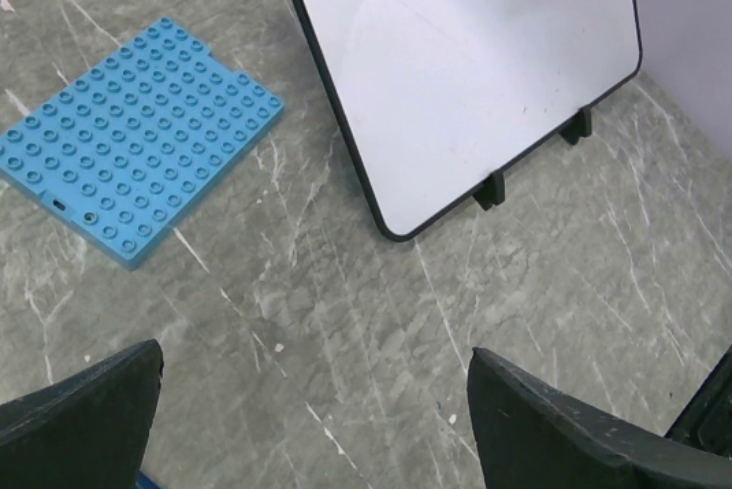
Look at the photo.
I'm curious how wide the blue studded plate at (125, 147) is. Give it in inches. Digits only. 5.1
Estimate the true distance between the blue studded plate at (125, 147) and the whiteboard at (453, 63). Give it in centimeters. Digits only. 26.3
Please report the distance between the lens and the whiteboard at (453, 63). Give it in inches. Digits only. 16.8
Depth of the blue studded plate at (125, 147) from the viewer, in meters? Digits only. 0.392
